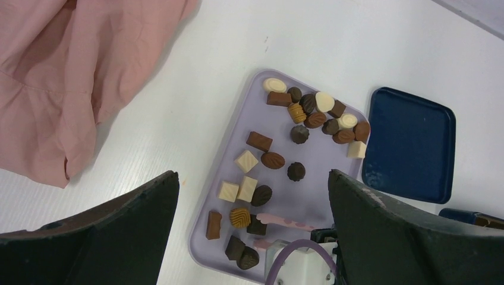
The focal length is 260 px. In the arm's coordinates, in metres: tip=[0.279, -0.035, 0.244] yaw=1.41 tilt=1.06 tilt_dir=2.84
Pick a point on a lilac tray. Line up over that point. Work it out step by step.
Lilac tray: pixel (298, 203)
Spot straight below the gripper: (215, 180)
Offset right in the image ≈ 0.130 m
Offset up in the image ≈ -0.035 m
Image right, in the arm's axes = (cos(yaw), sin(yaw)) = (cos(1.41), sin(1.41)) = (0.160, 0.987)
Image up, in the arm's axes = (-sin(yaw), cos(yaw)) = (-0.987, 0.160)
Move = offset right × image right + offset up × image up = 0.130 × (0.160, 0.987) + (-0.035) × (-0.987, 0.160) = (0.055, 0.123) m
Goal = tip + move = (0.279, -0.035) + (0.055, 0.123) = (0.334, 0.088) m
Length of the move = √(0.055² + 0.123²) = 0.135 m
Lined up before moving (within 0.02 m)? 0.135 ≥ 0.02, so no
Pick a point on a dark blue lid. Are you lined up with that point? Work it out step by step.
Dark blue lid: pixel (410, 154)
Spot straight below the gripper: (215, 180)
Offset right in the image ≈ 0.351 m
Offset up in the image ≈ 0.047 m
Image right, in the arm's axes = (cos(yaw), sin(yaw)) = (cos(1.41), sin(1.41)) = (0.160, 0.987)
Image up, in the arm's axes = (-sin(yaw), cos(yaw)) = (-0.987, 0.160)
Move = offset right × image right + offset up × image up = 0.351 × (0.160, 0.987) + 0.047 × (-0.987, 0.160) = (0.010, 0.354) m
Goal = tip + move = (0.279, -0.035) + (0.010, 0.354) = (0.289, 0.319) m
Length of the move = √(0.010² + 0.354²) = 0.354 m
Lined up (within 0.02 m)? 0.354 ≥ 0.02, so no
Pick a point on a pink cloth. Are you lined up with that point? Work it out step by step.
Pink cloth: pixel (81, 47)
Spot straight below the gripper: (215, 180)
Offset right in the image ≈ -0.161 m
Offset up in the image ≈ 0.148 m
Image right, in the arm's axes = (cos(yaw), sin(yaw)) = (cos(1.41), sin(1.41)) = (0.160, 0.987)
Image up, in the arm's axes = (-sin(yaw), cos(yaw)) = (-0.987, 0.160)
Move = offset right × image right + offset up × image up = -0.161 × (0.160, 0.987) + 0.148 × (-0.987, 0.160) = (-0.172, -0.135) m
Goal = tip + move = (0.279, -0.035) + (-0.172, -0.135) = (0.107, -0.170) m
Length of the move = √((-0.172)² + (-0.135)²) = 0.219 m
Lined up (within 0.02 m)? 0.219 ≥ 0.02, so no
